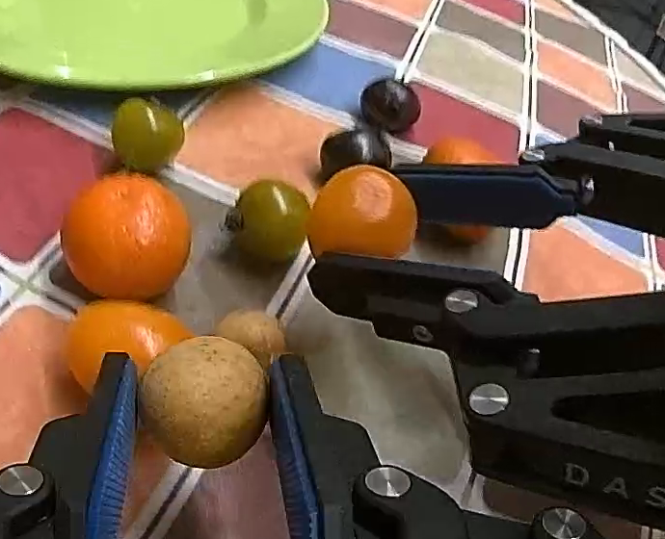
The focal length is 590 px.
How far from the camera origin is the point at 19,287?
17.0cm

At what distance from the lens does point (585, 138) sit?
16.8 centimetres

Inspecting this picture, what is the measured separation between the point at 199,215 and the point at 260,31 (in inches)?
5.26

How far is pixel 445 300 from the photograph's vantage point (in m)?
0.132

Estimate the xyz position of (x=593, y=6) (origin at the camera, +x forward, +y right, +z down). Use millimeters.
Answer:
(1357, 726, -661)

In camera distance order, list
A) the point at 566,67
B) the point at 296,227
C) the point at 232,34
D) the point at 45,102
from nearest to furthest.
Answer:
1. the point at 296,227
2. the point at 45,102
3. the point at 232,34
4. the point at 566,67

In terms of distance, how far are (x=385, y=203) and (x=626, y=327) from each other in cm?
7.8

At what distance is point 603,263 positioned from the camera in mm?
253

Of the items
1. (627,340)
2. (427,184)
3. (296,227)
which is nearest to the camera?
(627,340)

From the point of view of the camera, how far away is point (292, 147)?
24.8 cm

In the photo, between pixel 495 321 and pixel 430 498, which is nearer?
pixel 430 498

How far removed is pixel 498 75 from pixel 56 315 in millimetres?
294

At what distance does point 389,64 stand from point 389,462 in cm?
22.8

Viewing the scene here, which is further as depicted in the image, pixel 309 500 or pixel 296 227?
pixel 296 227

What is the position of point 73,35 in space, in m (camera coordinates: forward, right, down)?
(0.264, -0.128, -0.120)

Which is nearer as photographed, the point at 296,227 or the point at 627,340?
the point at 627,340

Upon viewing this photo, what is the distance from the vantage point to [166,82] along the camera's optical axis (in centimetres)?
22.7

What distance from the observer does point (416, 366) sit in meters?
0.191

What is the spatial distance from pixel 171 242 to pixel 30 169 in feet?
0.273

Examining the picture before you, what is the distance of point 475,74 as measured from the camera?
34.0 centimetres

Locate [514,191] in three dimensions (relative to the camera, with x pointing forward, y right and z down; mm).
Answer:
(159, 51, -21)

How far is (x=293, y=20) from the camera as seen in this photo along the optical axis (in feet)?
0.973

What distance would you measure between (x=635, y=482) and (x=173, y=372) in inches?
3.43
